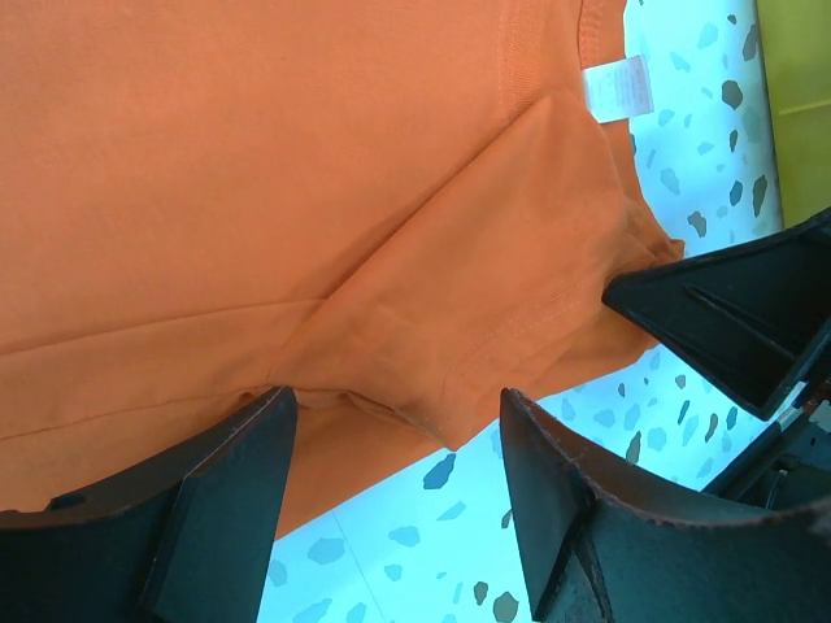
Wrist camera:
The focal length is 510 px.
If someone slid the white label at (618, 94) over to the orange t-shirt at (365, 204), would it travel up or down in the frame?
down
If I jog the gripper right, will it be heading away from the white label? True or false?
false
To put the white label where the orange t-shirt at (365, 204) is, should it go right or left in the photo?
left
